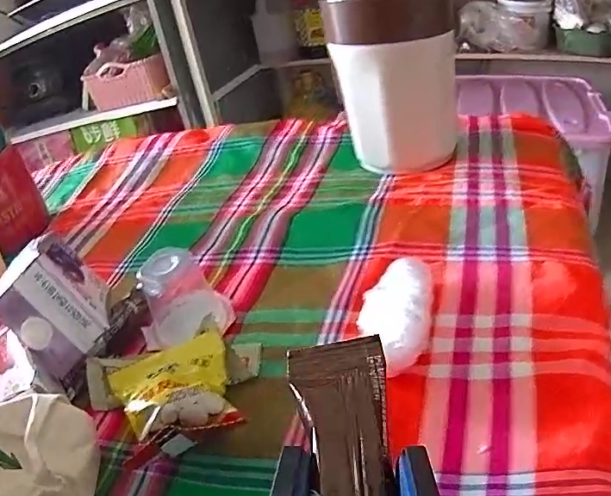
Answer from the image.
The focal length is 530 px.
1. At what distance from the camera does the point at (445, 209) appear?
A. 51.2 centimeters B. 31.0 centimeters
B.
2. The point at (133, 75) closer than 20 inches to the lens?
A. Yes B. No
B.
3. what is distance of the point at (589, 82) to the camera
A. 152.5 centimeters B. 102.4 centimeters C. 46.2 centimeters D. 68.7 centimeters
B.
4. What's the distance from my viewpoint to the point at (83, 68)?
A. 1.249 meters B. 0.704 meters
A.
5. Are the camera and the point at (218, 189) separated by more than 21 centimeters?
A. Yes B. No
A.
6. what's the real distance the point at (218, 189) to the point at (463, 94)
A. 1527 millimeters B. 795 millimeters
B.
